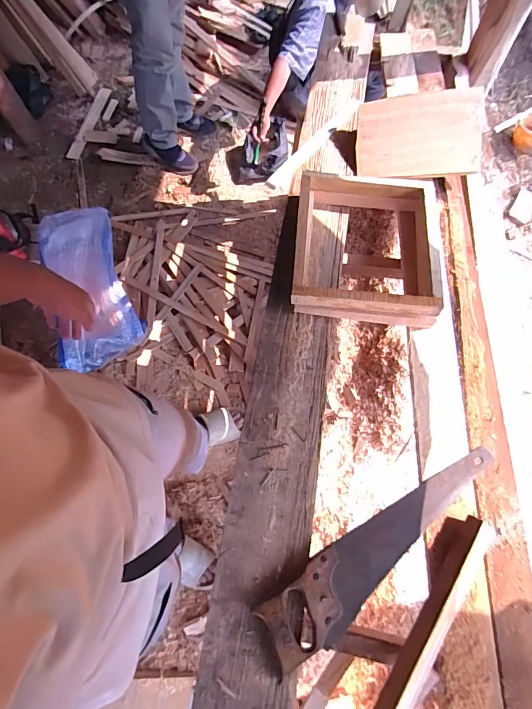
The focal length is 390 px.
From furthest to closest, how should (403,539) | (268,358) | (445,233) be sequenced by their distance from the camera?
(445,233), (268,358), (403,539)

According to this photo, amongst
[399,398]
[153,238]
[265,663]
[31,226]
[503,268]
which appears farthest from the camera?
[503,268]

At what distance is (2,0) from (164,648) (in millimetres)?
2709

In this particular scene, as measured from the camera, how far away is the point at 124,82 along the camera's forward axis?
1.883 meters

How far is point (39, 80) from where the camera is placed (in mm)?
1774

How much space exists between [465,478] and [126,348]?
3.806 ft

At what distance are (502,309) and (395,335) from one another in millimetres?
1189

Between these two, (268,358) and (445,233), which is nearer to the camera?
(268,358)

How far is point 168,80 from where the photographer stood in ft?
4.733

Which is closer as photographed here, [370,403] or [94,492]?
[94,492]

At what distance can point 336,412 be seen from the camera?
1.203 meters

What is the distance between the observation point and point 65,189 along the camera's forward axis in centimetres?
174.8

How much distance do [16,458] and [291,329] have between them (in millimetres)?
597

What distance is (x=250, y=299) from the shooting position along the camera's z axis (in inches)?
60.38

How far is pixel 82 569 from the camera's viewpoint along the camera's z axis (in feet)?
0.971

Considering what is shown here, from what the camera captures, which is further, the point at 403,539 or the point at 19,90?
the point at 19,90

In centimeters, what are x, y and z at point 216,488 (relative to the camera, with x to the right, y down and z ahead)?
(-16.2, 43.7, 127.0)

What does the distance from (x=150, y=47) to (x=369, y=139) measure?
0.920 m

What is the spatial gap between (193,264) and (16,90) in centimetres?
114.1

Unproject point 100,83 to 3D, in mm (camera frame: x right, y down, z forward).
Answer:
(-801, -1316, 1892)

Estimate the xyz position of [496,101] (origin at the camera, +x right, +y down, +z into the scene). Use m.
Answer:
(1.317, -1.447, 2.228)

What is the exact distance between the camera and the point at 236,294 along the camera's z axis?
5.075 feet

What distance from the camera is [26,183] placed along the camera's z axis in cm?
175.9
